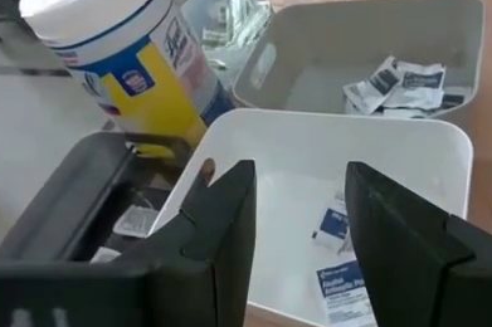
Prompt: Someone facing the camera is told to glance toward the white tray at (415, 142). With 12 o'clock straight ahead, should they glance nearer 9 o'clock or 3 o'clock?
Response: 9 o'clock

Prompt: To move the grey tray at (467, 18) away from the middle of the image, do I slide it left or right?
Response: right

